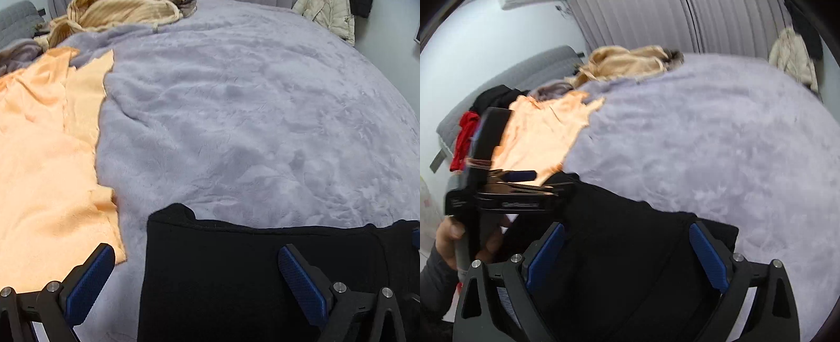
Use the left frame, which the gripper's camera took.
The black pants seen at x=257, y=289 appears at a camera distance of 0.094 metres.
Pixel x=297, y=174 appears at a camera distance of 0.192 metres.
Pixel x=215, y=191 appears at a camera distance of 0.181 metres.
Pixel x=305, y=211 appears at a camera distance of 0.167 metres.
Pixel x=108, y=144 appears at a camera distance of 0.210 metres.
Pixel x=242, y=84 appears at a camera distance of 0.286 metres.
